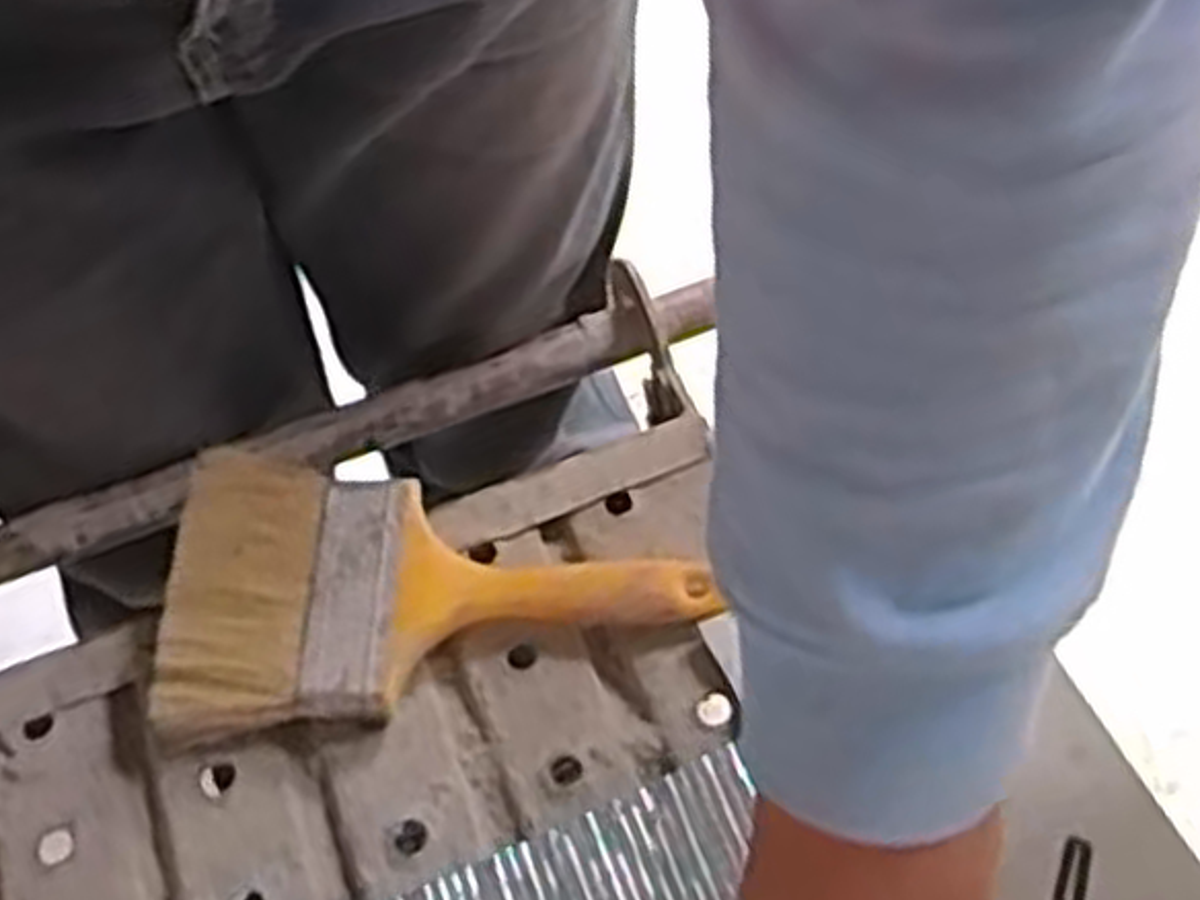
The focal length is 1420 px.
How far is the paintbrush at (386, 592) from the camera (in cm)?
54.9
